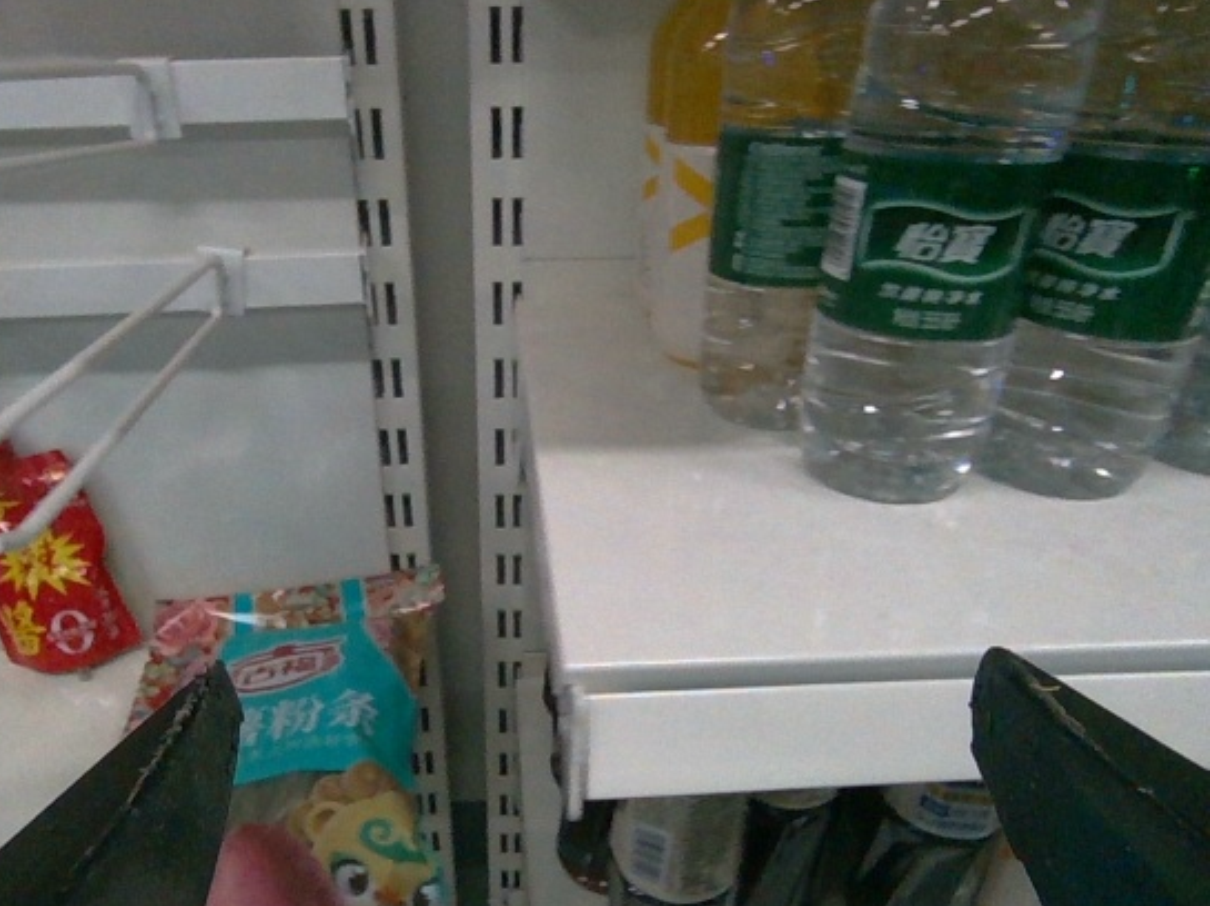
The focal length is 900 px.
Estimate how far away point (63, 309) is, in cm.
50.0
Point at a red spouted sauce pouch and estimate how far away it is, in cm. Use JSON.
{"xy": [63, 618], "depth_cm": 59.6}
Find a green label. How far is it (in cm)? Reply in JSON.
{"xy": [773, 176], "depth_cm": 32.4}
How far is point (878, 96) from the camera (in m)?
0.268
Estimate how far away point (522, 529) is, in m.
0.633
